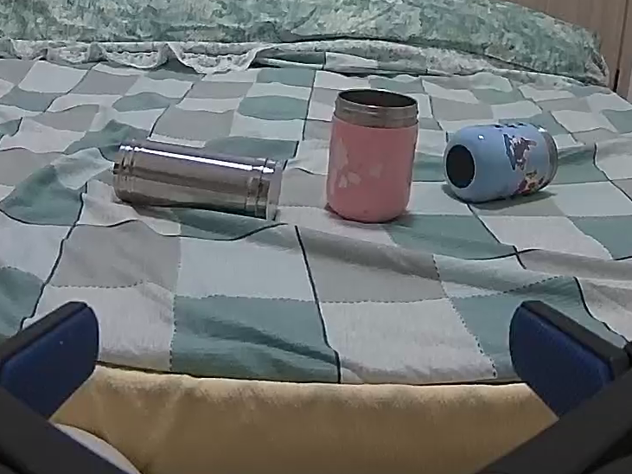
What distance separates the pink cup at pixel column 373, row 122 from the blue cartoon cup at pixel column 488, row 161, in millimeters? around 145 millimeters
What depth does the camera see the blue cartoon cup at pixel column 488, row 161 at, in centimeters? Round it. around 65 centimeters
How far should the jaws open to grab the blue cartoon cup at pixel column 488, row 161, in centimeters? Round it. around 8 centimeters
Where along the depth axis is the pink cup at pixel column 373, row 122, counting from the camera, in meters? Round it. around 0.58 meters
